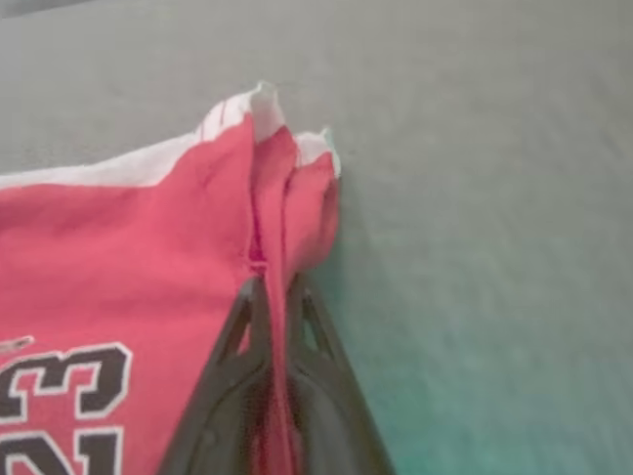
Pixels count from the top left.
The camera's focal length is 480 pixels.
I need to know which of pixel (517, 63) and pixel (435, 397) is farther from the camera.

Pixel (517, 63)

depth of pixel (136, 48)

About 8.9 inches

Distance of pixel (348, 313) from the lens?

About 5.4 inches

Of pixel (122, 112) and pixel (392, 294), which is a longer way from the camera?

Pixel (122, 112)

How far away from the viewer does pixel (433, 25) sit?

About 8.4 inches

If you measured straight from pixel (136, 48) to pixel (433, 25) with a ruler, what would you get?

About 5.4 inches

